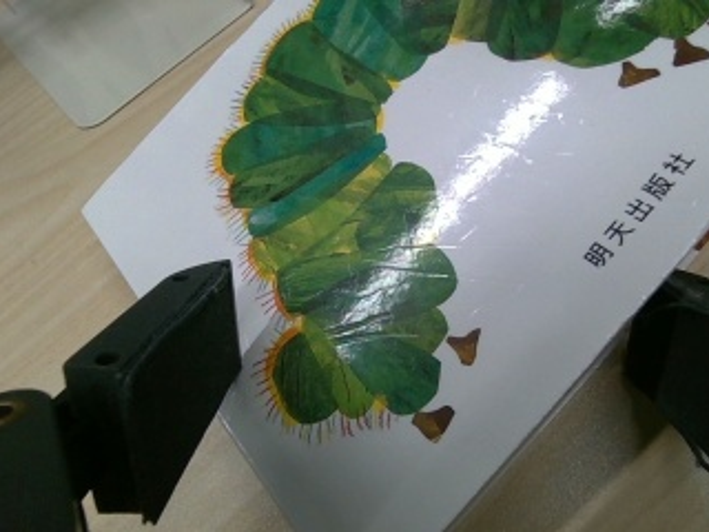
From the viewpoint of this shot, is point (634, 506) under 0.2 metres away? Answer yes or no.
Answer:
Yes
Distance of the book located at (523, 222) relative to point (244, 282)? Use m.
Answer:
0.059
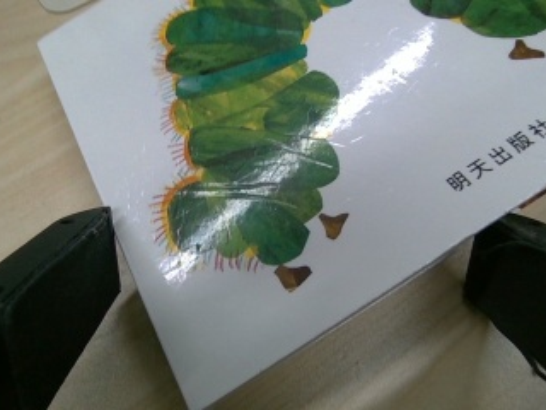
From the viewpoint of this shot, is point (224, 195) under 0.04 metres away? Answer yes or no.
Answer:
No
Distance of the book located at (377, 128) relative to point (224, 195)? Use m.
Answer:
0.038
